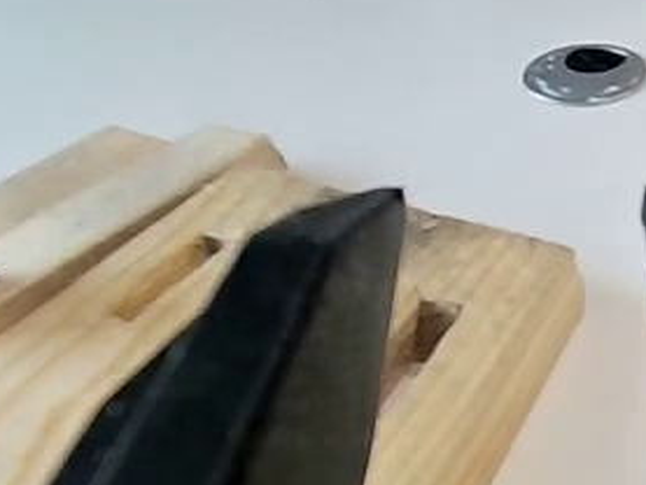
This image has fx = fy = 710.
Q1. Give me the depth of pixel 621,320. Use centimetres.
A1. approximately 19.3cm

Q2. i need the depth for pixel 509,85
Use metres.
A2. approximately 0.317m

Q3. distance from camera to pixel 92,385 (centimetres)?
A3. approximately 19.4cm

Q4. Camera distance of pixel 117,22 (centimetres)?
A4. approximately 48.6cm

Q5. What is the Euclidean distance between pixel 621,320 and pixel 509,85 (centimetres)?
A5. approximately 15.7cm

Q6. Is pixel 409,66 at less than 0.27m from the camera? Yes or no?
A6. no

